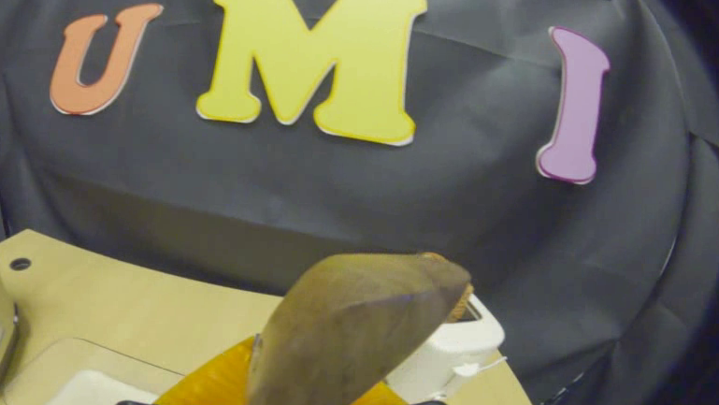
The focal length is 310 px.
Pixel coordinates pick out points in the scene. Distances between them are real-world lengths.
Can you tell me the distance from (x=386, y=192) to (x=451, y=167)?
0.360 feet

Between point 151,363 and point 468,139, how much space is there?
590 millimetres

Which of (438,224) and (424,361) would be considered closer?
(424,361)

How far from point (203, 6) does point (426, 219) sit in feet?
1.91

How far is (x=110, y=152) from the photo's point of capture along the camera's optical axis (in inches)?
17.87

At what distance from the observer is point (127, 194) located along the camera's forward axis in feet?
1.55

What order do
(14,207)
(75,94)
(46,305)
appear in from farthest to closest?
(14,207), (75,94), (46,305)

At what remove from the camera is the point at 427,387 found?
30.4 centimetres

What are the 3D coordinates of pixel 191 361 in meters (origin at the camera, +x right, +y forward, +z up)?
(-0.223, 0.332, -0.257)

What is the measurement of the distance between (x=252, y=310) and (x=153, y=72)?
541mm

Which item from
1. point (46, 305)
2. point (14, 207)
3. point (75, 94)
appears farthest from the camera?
point (14, 207)

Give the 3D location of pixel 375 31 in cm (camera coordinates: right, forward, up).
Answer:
(4.4, 41.4, 29.9)

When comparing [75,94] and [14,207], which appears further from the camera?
[14,207]

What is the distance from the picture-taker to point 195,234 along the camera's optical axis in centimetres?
50.5

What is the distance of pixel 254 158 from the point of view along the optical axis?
0.47m

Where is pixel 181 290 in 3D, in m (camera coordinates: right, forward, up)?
(-0.330, 0.492, -0.190)

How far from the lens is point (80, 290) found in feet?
1.21

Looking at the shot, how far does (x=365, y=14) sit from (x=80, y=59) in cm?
60.9

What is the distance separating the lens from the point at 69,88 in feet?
1.34

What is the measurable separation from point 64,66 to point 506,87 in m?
0.90

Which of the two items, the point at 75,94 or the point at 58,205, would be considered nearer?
the point at 75,94

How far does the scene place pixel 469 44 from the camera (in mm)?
408

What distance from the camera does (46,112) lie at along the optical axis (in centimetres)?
41.2
